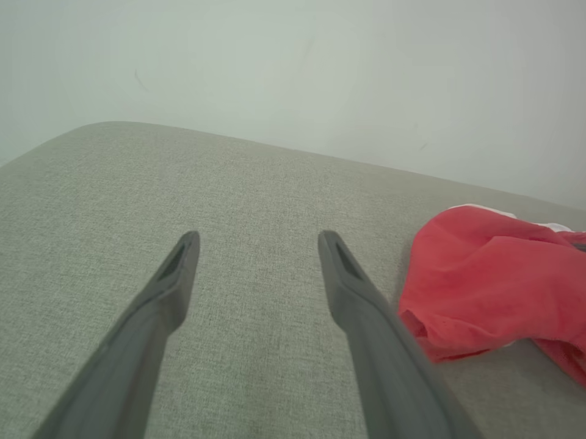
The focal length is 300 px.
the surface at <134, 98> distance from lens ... 22.5 inches.
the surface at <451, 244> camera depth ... 10.0 inches.
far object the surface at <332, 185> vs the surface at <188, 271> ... The surface at <332, 185>.
